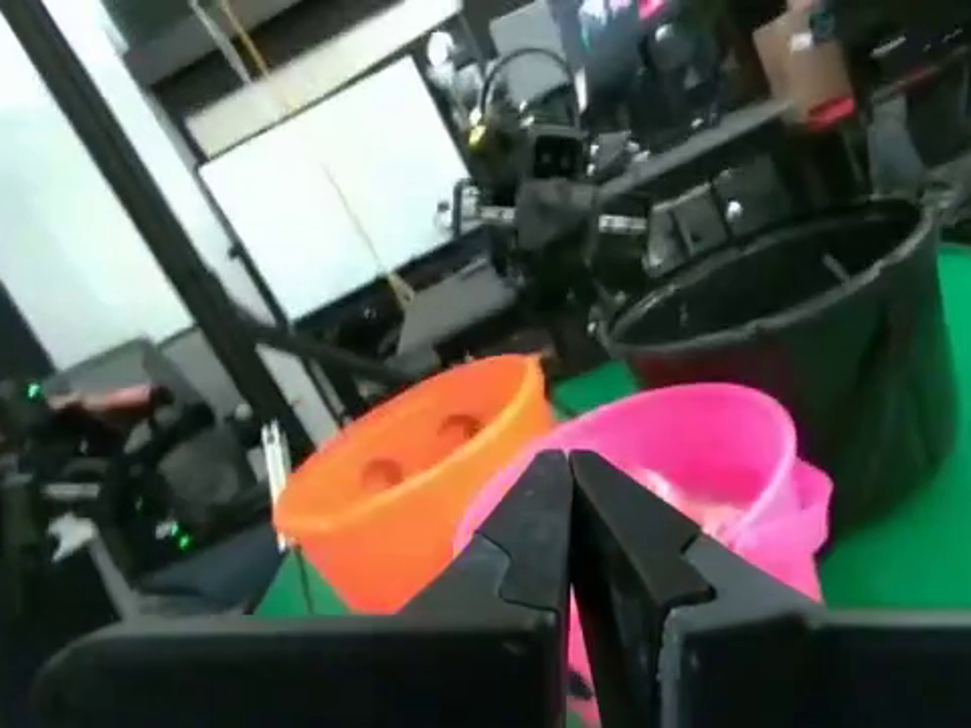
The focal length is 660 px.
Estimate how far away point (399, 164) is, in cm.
389.6
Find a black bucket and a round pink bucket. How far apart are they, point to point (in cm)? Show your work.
Black bucket: pixel (800, 314), depth ≈ 28.2 cm
Round pink bucket: pixel (700, 437), depth ≈ 29.3 cm
Difference in the image plane ≈ 6.7 cm
Depth difference = 29.3 − 28.2 = 1.1 cm
Total distance = √(difference in the image plane² + depth difference²) = √(6.7² + 1.1²) = 6.8 cm
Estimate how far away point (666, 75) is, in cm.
156.8
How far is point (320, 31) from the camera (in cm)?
393.5
